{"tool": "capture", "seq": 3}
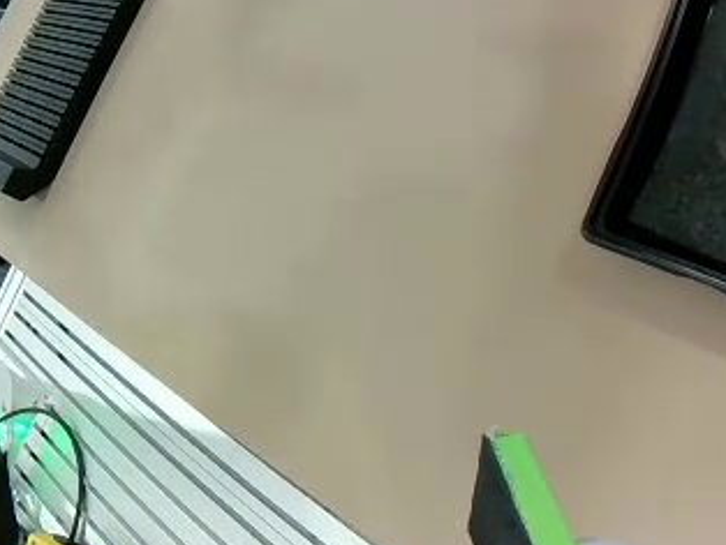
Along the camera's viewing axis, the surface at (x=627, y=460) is 41.3 cm out.
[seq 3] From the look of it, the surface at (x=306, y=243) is 58.7 cm from the camera.
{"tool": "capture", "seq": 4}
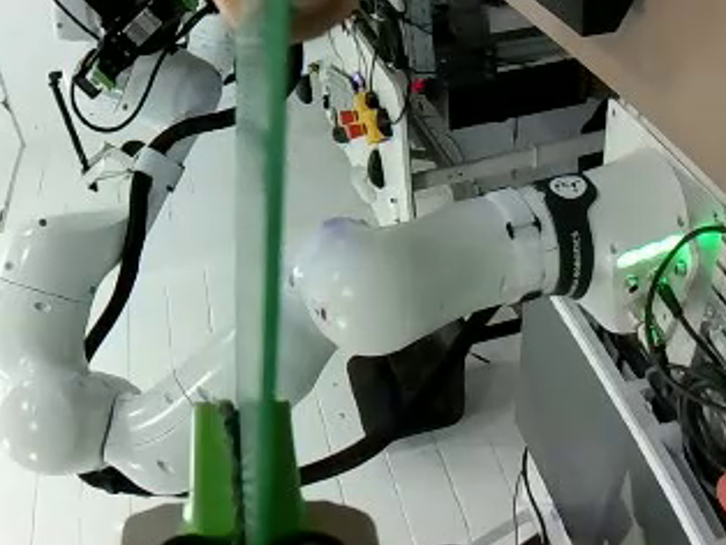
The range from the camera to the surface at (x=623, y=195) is 80.7 cm.
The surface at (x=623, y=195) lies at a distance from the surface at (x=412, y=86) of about 114.1 cm.
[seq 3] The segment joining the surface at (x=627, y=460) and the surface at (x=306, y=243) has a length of 27.5 cm.
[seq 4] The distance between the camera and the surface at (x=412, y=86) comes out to 188.4 cm.
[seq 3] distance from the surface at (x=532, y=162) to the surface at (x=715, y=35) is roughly 13.5 cm
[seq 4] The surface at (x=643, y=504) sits 91.4 cm from the camera.
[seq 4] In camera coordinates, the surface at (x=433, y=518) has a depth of 274.0 cm.
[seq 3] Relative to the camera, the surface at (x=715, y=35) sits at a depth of 43.7 cm.
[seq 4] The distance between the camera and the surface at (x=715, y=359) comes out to 79.0 cm.
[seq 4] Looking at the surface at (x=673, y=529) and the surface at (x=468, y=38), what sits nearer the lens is the surface at (x=673, y=529).
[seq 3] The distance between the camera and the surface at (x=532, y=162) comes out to 49.8 cm.
